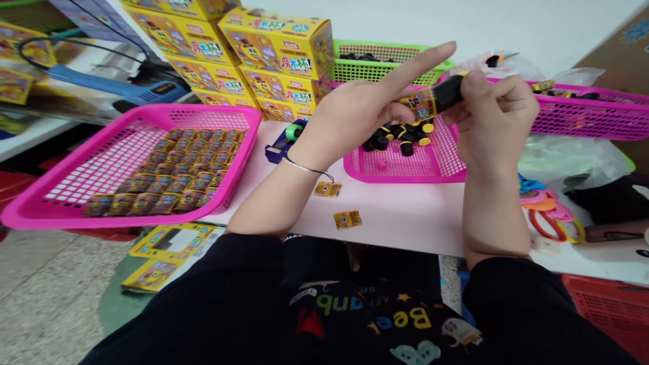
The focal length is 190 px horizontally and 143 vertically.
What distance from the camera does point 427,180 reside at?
0.989 ft

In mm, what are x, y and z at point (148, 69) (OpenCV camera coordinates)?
(-552, -484, 712)

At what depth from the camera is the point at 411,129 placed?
0.465 metres

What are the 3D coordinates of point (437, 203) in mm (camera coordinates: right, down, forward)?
(244, 62, 364)

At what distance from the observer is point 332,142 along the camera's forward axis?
0.572ft

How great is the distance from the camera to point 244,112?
0.476 metres

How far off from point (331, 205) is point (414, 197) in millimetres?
182

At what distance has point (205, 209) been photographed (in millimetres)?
325

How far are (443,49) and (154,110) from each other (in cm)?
60.5

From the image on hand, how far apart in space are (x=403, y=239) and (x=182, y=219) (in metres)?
0.354

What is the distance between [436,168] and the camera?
40.8 cm

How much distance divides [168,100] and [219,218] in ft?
1.515

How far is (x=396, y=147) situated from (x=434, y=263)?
41.8 cm

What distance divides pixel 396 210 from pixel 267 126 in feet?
1.536

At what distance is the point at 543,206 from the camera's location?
319mm

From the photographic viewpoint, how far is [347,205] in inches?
15.27

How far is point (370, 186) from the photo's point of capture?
40.6cm

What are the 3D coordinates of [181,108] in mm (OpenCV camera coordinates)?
(-315, -228, 496)
